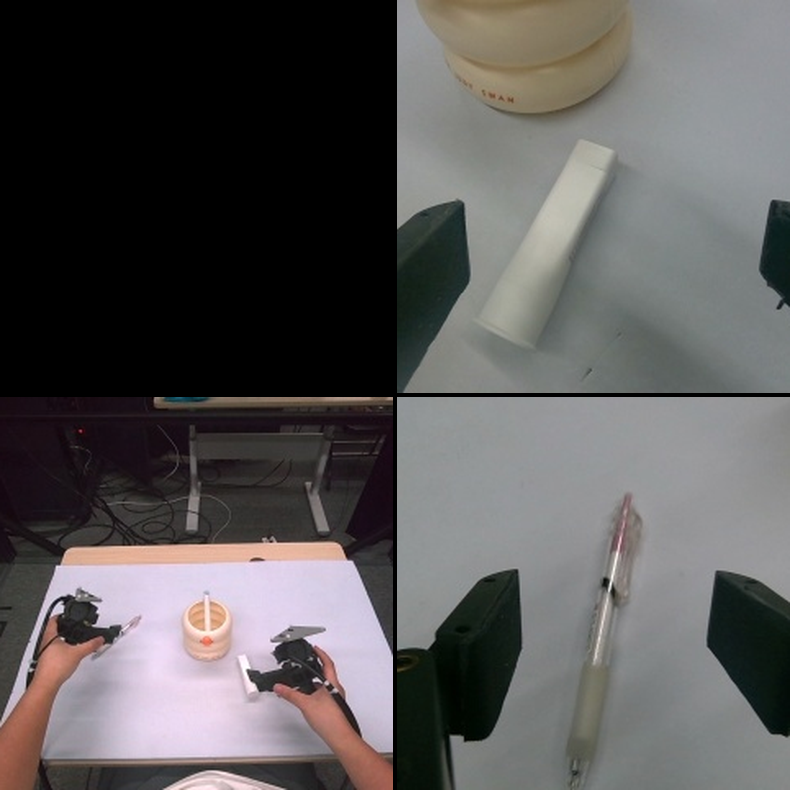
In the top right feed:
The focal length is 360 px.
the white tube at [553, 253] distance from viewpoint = 5.4 in.
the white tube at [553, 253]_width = 0.8 in.
